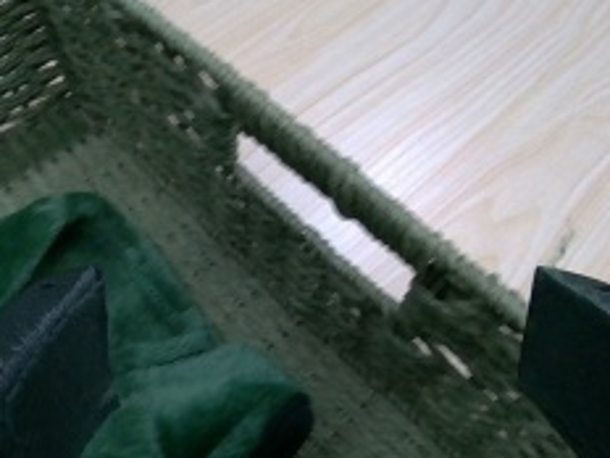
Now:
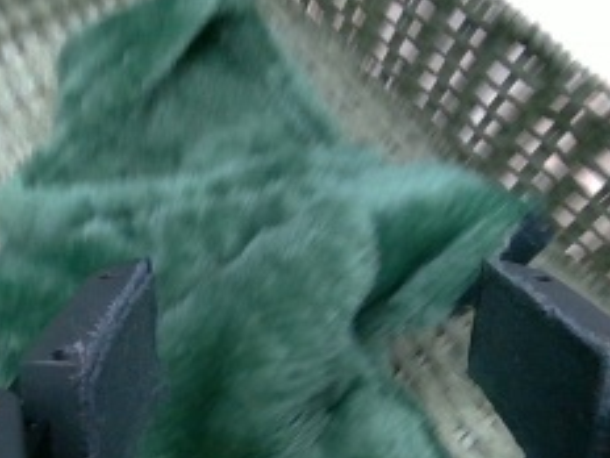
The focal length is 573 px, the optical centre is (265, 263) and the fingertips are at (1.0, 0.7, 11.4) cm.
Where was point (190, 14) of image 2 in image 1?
[44, 231]
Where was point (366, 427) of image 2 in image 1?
out of view
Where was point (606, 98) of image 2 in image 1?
[361, 287]
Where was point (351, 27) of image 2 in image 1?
[197, 201]
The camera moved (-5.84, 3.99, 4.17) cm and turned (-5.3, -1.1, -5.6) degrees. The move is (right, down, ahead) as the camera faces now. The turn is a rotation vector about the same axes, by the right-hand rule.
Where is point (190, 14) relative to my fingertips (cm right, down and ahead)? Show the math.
Match in image 1: (44, 231)
Lens distortion: small
Corrected for the turn = (44, 231) rotated by (5.3, 1.1, 5.6) degrees = (61, 157)
Parallax in y = 157 − 14 = 143 px
Pixels from centre = 157 − 263 = -106 px
Depth = (focal length × move down − pixels from centre × move ahead) ÷ parallax = (573 × 3.99 − (-106) × 4.17) ÷ 143 = (2286.27 − (-442.02)) ÷ 143 = 2728.29 ÷ 143 = 19.1 cm
Right of the camera = (x − centre x) × depth ÷ focal length = (190 − 265) × 19.1 ÷ 573 = -2.5 cm
Down from the camera = (y − centre y) × depth ÷ focal length = (14 − 263) × 19.1 ÷ 573 = -8.3 cm
Offset = (right, down, depth) − fingertips = (-2.5, -8.3, 19.1) − (1.0, 0.7, 11.4) = (-3.5, -9.0, 7.7) cm
Between the fingers? no
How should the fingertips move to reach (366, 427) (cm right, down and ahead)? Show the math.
Match in image 1: out of view, so can't triangulate
Depth by eye ≈ 14.0 cm
Right of the camera = (x − centre x) × depth ÷ focal length = (366 − 265) × 14.0 ÷ 573 = 2.5 cm
Down from the camera = (y − centre y) × depth ÷ focal length = (427 − 263) × 14.0 ÷ 573 = 4.0 cm
Offset = (right, down, depth) − fingertips = (2.5, 4.0, 14.0) − (1.0, 0.7, 11.4) = (1.5, 3.3, 2.6) cm
Between the fingers? no
